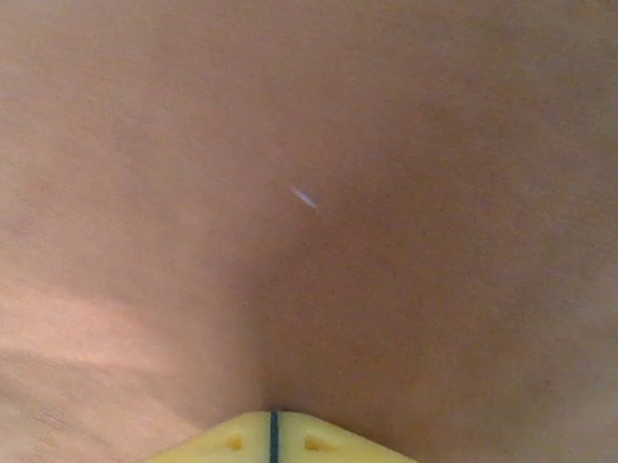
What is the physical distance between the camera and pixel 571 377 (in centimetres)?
10.4

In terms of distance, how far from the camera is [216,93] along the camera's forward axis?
0.088 metres

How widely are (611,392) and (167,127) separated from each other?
8.9 centimetres

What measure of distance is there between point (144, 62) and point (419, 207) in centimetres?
4.8

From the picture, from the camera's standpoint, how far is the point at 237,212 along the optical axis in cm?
9.4

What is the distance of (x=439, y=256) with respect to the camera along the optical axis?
0.096 meters

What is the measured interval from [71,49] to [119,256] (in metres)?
0.034

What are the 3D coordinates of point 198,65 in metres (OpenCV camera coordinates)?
(-0.017, -0.025, 0.086)

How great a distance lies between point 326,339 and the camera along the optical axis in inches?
4.00

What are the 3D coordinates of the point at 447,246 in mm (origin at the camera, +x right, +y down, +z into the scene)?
(22, 2, 96)

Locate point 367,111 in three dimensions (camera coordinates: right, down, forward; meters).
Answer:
(0.009, -0.018, 0.088)

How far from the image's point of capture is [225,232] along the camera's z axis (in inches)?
3.76

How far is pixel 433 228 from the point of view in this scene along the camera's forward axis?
9.5 centimetres

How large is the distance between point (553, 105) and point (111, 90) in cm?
6.7

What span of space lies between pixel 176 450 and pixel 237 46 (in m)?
0.057

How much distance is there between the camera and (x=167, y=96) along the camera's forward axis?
8.8 centimetres

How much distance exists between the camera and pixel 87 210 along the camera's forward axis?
9.4cm

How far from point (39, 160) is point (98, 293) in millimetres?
25
